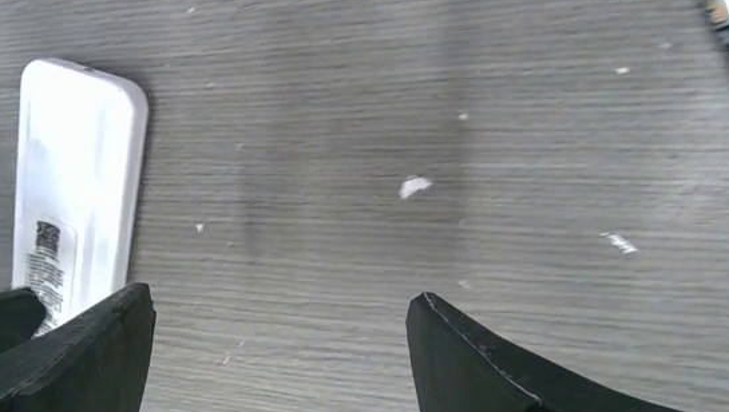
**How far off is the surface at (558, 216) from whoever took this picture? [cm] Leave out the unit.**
18.9

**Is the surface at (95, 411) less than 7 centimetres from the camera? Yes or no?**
no

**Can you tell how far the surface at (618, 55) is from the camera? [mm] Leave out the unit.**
176

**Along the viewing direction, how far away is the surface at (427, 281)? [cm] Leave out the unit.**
20.3

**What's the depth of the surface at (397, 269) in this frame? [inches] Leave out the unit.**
8.0

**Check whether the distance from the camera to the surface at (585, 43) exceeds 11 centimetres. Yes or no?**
yes

